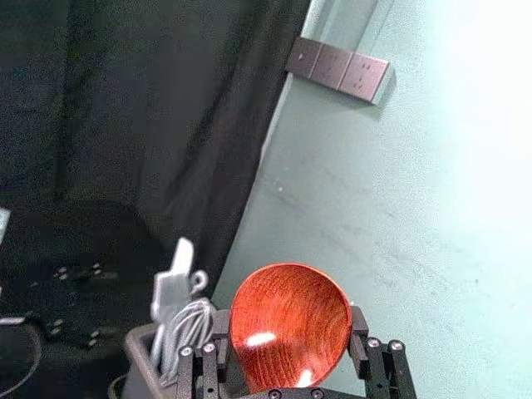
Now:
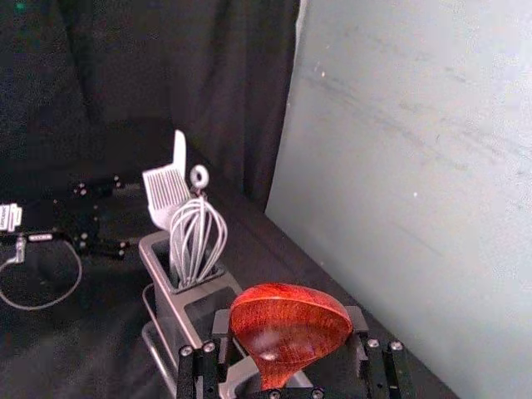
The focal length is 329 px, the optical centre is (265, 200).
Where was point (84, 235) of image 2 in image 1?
[58, 322]
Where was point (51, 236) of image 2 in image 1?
[21, 320]
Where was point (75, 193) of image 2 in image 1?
[54, 277]
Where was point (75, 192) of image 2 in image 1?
[54, 276]
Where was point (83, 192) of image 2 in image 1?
[62, 277]
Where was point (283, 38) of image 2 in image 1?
[251, 155]
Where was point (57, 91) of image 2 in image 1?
[33, 168]
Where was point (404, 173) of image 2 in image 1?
[343, 283]
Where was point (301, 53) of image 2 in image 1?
[263, 168]
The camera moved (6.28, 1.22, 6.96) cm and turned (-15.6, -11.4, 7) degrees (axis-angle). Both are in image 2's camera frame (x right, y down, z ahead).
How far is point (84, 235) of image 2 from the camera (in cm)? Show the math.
Match in image 1: (58, 322)
Lens distortion: small
Without the rotation = (58, 322) rotated by (15.6, 11.4, -7) degrees = (158, 238)
Shift in x = 158 - 84 = 74 px
Pixels from centre = 158 - 265 = -107 px
Depth = (focal length * move right - pixels from centre * move ahead) / shift = (329 * 6.28 - (-107) * 6.96) / 74 = (2066.12 - (-744.72)) / 74 = 2810.84 / 74 = 38.0 cm
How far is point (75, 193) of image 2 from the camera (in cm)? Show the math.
Match in image 1: (54, 277)
Lens distortion: small
Without the rotation = (54, 277) rotated by (15.6, 11.4, -7) degrees = (146, 201)
Shift in x = 146 - 75 = 71 px
Pixels from centre = 146 - 265 = -119 px
Depth = (focal length * move right - pixels from centre * move ahead) / shift = (329 * 6.28 - (-119) * 6.96) / 71 = (2066.12 - (-828.24)) / 71 = 2894.36 / 71 = 40.8 cm
